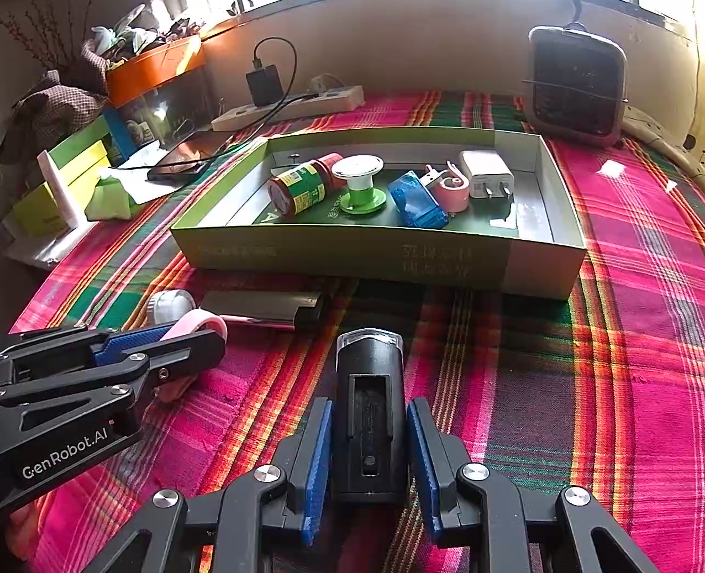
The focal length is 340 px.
Compute the depth of the grey little heater located at (576, 85) in camera coordinates. Measure in mm. 253 mm
Tell me the distance from the viewpoint to the white plug charger located at (486, 173). Measure in mm. 210 mm
Estimate how far from the lens the spot at pixel (435, 358) is. Measure in mm. 143 mm
